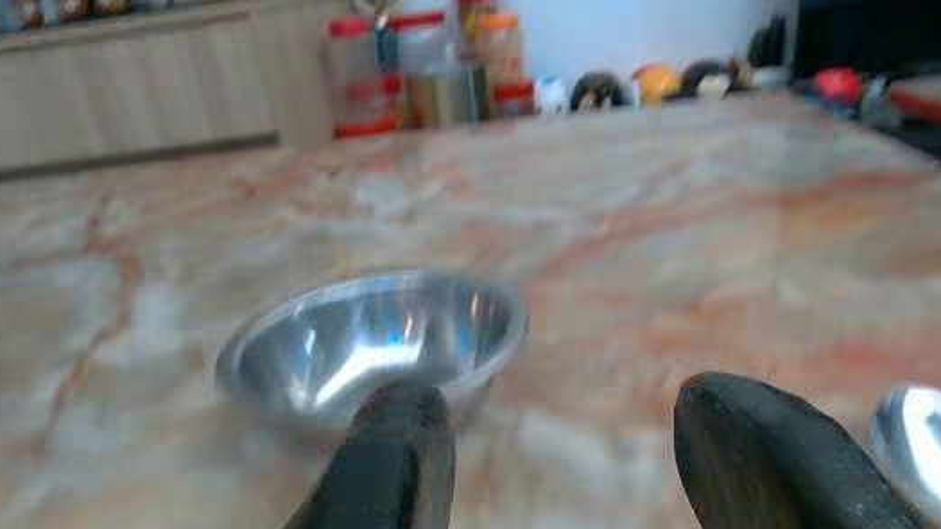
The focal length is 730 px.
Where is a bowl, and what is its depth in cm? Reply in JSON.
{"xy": [312, 357], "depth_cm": 32.8}
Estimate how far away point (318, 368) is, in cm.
32.7
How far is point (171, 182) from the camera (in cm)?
78.9
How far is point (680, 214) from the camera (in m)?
0.507
